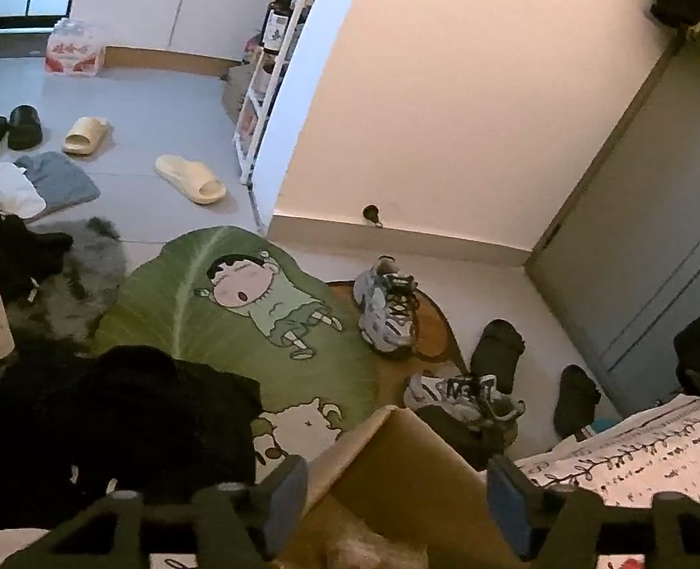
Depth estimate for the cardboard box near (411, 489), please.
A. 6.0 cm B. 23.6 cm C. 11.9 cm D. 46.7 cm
B.
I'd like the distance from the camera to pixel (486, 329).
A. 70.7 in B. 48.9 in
B.
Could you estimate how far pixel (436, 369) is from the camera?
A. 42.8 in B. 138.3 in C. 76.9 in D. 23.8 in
A.
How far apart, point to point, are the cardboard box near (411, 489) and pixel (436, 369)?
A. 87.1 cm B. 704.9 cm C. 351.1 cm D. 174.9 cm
A.
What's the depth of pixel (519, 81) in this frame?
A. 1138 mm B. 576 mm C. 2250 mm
A.
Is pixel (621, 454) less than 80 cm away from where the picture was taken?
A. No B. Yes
B.
